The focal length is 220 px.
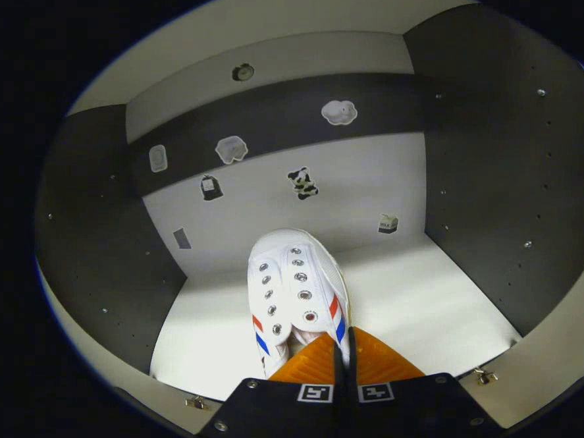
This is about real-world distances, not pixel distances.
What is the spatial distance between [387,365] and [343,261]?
0.923 feet

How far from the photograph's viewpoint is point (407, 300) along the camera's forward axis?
0.229 m

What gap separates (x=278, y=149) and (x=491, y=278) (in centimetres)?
35.2

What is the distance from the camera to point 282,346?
11.2 cm

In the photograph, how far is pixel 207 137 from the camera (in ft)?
0.923

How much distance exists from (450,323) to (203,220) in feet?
1.344

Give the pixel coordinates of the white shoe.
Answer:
(295, 294)

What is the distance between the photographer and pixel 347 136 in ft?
0.909

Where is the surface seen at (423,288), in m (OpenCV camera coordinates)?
(0.180, 0.112, 0.237)

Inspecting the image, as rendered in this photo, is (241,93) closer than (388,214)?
Yes

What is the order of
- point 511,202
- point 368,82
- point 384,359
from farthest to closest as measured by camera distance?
1. point 368,82
2. point 511,202
3. point 384,359

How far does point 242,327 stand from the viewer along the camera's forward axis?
0.264 meters

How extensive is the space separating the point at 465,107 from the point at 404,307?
29.6cm

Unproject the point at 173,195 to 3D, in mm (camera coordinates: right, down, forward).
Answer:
(-210, -46, 324)

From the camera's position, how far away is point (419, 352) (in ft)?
0.504

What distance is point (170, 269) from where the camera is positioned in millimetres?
366

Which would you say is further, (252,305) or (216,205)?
(216,205)

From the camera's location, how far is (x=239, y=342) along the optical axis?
0.238 m
